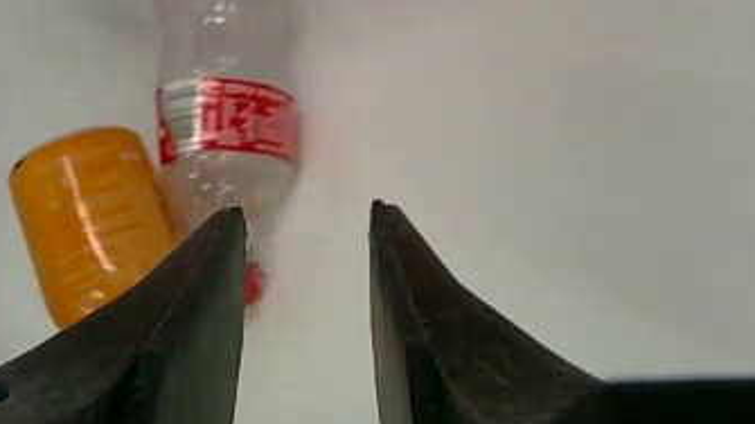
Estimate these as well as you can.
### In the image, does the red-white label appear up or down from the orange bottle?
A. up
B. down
A. up

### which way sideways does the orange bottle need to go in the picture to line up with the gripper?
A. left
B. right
B. right

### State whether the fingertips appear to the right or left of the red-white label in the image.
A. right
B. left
A. right

